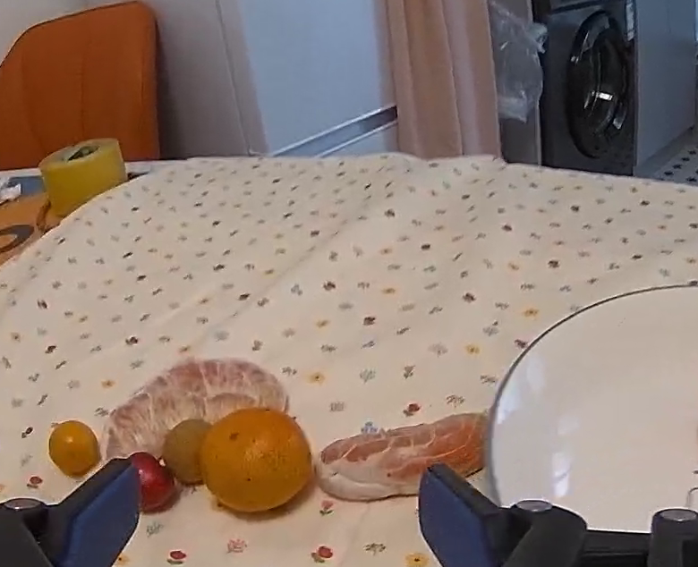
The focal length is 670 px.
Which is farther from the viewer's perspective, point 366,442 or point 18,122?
point 18,122

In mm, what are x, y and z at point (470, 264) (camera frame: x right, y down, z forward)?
(73, -12, 396)

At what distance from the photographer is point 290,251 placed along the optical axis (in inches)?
17.78

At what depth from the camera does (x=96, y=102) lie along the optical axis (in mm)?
1135

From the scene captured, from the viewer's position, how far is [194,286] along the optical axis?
42.1 cm

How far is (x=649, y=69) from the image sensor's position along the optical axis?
203.2cm

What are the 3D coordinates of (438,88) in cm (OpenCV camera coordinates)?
(17.9, -38.1, 126.8)

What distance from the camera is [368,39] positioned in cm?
119.2

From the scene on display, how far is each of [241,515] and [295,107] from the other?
945 millimetres

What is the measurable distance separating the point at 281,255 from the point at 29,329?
174 mm

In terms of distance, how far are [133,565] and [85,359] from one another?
6.24 inches

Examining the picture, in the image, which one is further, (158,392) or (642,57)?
(642,57)

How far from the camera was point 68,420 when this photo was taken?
0.316m

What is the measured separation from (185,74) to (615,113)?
1364mm

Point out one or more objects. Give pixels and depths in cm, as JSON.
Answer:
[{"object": "white plate", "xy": [599, 403], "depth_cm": 26.3}, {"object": "orange", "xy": [257, 458], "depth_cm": 23.8}]

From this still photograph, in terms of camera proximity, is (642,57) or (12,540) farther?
(642,57)

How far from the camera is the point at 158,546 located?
24.1cm

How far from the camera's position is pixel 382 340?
0.343m
